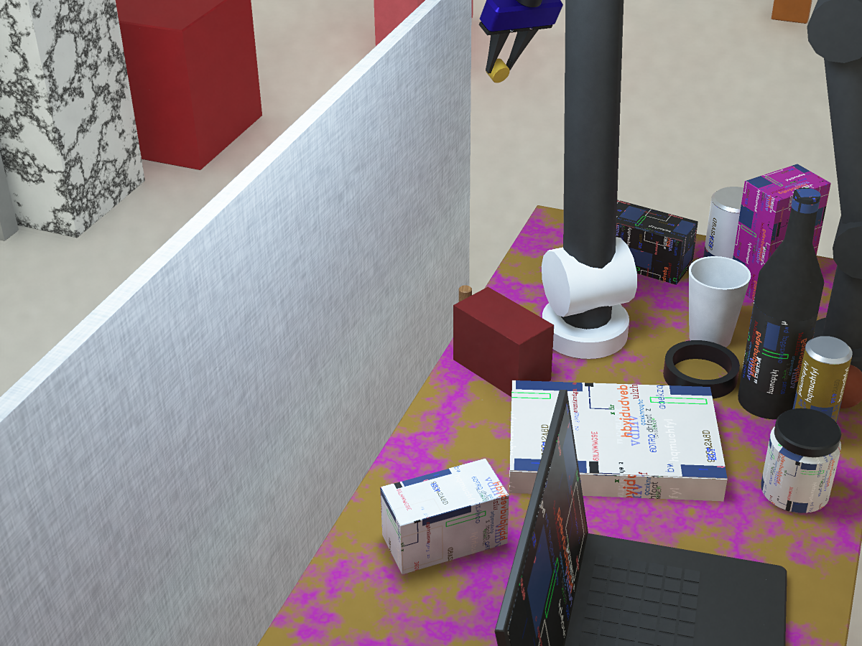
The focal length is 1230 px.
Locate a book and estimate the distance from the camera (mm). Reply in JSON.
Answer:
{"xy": [623, 438], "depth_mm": 1462}

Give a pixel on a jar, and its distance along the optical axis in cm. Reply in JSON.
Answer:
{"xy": [801, 460], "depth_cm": 135.8}

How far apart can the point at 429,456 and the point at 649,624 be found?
35.7cm

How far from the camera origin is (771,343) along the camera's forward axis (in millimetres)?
1482

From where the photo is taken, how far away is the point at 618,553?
4.402ft

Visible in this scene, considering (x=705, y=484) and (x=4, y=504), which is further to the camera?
(x=705, y=484)

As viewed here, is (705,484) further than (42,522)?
Yes

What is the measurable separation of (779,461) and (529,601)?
1.400 ft

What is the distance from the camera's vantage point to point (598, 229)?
1566 millimetres

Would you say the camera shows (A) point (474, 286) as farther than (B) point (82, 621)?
Yes

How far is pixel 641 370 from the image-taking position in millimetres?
1628

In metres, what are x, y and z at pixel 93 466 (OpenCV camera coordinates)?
(-0.308, 0.131, 1.122)

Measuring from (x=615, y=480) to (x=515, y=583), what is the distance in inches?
15.61

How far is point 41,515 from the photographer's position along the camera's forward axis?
1.061 metres

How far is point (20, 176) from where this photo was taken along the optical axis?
316.2 cm

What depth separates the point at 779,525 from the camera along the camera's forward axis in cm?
139.2

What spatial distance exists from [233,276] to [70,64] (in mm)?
1947

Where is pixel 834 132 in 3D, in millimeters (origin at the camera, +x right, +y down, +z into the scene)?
(479, -227, 1465)

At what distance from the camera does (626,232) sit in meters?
1.791
